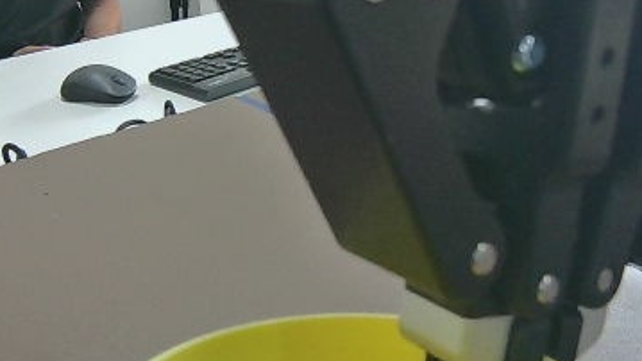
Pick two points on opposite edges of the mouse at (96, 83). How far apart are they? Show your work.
Physical size ≈ 9.6 cm
Edge pixels: (63, 83), (136, 83)
Size in pixels = 136 − 63 = 73 px
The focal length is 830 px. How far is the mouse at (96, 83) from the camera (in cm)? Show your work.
Depth = focal length × physical size / size in pixels = 830 × 9.6 / 73 = 109.2 cm
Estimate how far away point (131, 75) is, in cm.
119.4
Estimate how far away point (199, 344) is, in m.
0.154
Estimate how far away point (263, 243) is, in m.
0.520
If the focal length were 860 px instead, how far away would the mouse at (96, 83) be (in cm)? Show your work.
Depth = focal length × physical size / size in pixels = 860 × 9.6 / 73 = 113.1 cm
